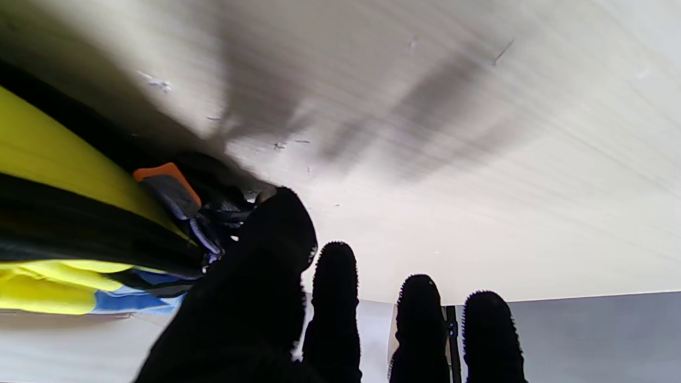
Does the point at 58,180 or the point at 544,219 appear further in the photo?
the point at 544,219

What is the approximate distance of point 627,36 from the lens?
0.09m

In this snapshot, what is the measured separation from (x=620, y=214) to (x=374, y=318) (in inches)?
24.91

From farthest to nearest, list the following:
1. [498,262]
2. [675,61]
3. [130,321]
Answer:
1. [130,321]
2. [498,262]
3. [675,61]

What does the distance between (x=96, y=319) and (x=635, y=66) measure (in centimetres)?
64.0

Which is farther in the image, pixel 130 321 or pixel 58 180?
pixel 130 321

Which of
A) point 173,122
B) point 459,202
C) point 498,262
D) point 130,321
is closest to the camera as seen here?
point 173,122

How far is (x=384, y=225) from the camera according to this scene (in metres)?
0.24

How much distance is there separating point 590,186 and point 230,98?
16.4cm

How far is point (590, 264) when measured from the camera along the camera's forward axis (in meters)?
0.29

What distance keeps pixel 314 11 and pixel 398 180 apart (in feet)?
0.32

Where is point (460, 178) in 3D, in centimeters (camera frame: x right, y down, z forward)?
(5.7, -0.6, 16.4)

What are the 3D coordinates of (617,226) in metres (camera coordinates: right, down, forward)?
(0.168, 0.022, 0.206)

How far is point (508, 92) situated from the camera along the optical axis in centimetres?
10.8

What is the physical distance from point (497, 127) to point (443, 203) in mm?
75

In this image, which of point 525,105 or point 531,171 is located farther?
point 531,171

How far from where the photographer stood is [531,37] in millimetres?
89

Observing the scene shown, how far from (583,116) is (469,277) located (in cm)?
31.2

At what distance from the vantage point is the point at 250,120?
0.13m

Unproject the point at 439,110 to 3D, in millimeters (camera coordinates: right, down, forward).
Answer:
(34, -27, 119)

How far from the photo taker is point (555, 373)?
27.97 inches

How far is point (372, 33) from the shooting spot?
0.09 meters

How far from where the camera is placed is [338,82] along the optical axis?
0.361 feet
